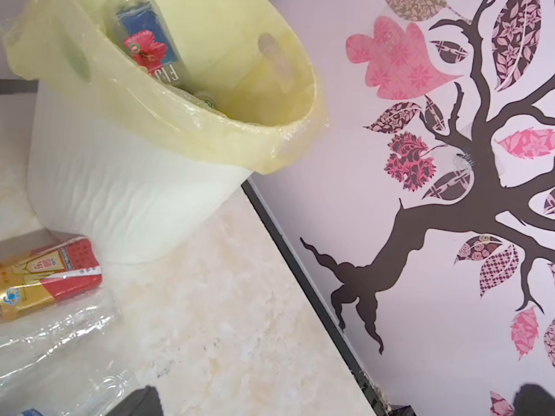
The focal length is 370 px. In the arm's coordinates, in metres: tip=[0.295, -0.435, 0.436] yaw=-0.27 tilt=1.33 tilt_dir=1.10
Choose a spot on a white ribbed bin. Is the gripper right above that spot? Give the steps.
White ribbed bin: at (117, 191)
Where the gripper would land: below the picture
Error right in the picture ≈ -0.069 m
Error up in the picture ≈ 0.240 m
Picture right, in the arm's axes = (cos(yaw), sin(yaw)) = (cos(-0.27), sin(-0.27)) = (0.964, -0.267)
Picture up, in the arm's axes = (-sin(yaw), cos(yaw)) = (0.267, 0.964)
Move = error right × picture right + error up × picture up = -0.069 × (0.964, -0.267) + 0.240 × (0.267, 0.964) = (-0.002, 0.250) m
Goal = tip + move = (0.295, -0.435) + (-0.002, 0.250) = (0.293, -0.185) m
Length of the move = √((-0.002)² + 0.250²) = 0.250 m
Lined up (within 0.02 m)? 0.250 ≥ 0.02, so no
